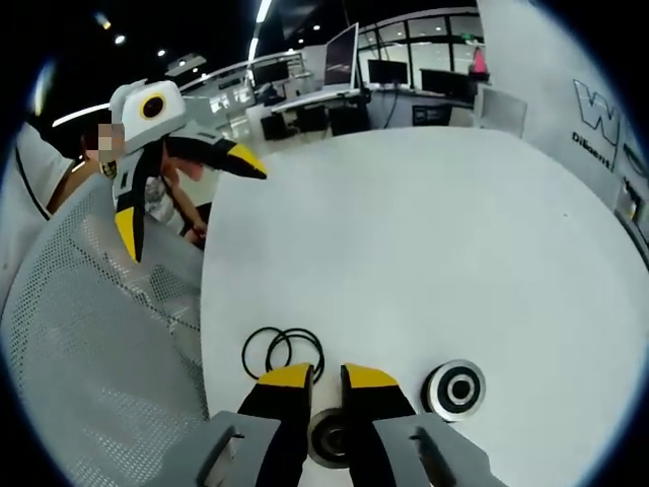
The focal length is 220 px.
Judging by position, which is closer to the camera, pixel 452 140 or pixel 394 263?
pixel 394 263

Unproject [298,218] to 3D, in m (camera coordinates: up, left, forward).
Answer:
(0.050, 0.034, 0.257)

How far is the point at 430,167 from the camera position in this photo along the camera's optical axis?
0.32 meters

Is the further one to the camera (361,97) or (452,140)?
(361,97)

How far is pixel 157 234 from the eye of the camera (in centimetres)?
18.9

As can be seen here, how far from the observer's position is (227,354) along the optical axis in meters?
0.15

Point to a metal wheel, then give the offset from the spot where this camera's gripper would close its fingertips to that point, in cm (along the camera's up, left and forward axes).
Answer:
(330,439), offset (-3.8, 0.2, -3.7)

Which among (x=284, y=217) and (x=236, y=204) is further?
(x=236, y=204)

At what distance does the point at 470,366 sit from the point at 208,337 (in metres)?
0.21

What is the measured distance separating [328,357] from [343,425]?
0.179ft

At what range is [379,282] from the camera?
7.07 inches

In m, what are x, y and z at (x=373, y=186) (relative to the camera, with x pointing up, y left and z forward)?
(0.105, -0.066, 0.287)

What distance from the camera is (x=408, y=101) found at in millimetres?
1461

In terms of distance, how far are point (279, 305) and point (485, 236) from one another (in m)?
0.23

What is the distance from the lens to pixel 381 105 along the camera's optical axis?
1711mm

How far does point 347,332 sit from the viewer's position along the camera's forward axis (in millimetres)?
154

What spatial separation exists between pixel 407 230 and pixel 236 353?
203 millimetres

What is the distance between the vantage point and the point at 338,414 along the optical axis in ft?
0.33
